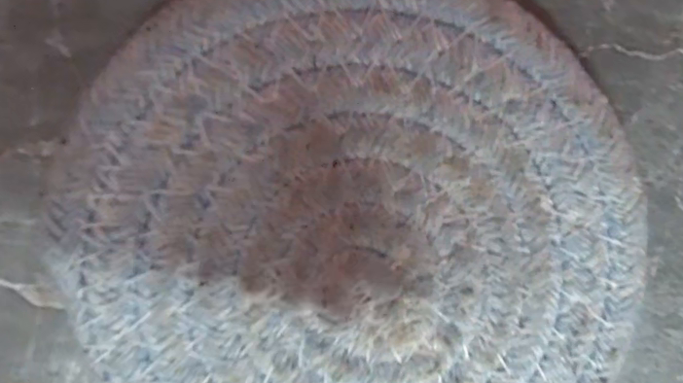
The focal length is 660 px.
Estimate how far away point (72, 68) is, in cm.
11.1
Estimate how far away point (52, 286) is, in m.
0.119
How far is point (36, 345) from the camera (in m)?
0.121
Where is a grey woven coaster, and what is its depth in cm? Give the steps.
Position in the image: (351, 213)
Edge pixels: (73, 320), (628, 148)
Apparent span = sqrt((628 - 73)^2 + (320 - 148)^2) = 581 px
Real span: about 10.7 cm
Distance from the camera = focal length * real span / apparent span = 660 * 10.7 / 581 = 12.2 cm
